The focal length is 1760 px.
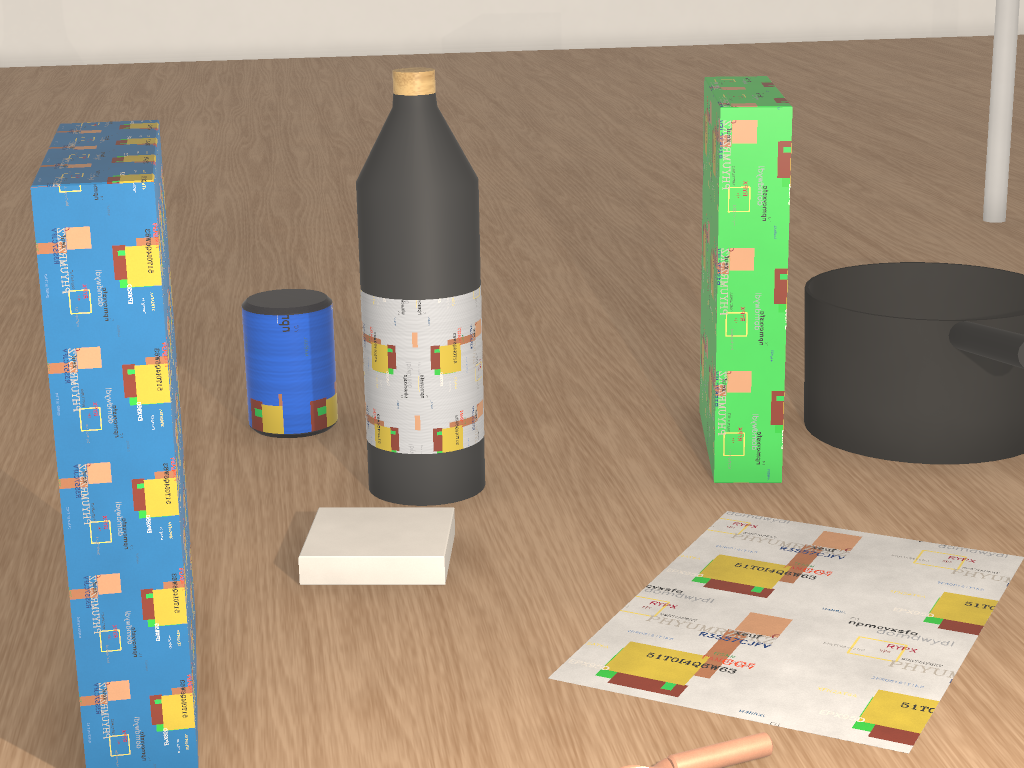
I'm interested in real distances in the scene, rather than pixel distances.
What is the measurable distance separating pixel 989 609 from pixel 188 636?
0.503 meters

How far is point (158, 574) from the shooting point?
88.3 cm

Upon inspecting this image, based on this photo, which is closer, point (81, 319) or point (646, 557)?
point (81, 319)

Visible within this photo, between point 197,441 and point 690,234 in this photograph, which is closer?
point 197,441

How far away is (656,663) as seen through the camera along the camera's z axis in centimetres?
103.3

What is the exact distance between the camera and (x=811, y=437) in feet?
4.682

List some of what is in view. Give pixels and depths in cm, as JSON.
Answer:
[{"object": "pot", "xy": [916, 363], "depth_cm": 133.8}]

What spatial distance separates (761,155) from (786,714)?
0.448 m

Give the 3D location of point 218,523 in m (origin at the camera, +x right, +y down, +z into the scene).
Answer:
(-0.210, 0.100, 1.264)

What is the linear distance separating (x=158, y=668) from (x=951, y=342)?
0.688 metres

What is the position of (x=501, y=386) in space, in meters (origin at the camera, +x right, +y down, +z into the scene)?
(-0.009, 0.002, 1.579)

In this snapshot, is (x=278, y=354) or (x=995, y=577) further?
(x=278, y=354)

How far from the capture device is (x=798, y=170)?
103.27 inches

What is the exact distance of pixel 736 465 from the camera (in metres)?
1.322

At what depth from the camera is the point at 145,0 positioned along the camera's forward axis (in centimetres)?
414.5

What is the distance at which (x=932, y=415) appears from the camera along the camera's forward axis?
4.422ft

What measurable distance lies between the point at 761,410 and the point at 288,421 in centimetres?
39.0

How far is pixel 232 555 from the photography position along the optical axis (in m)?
1.205
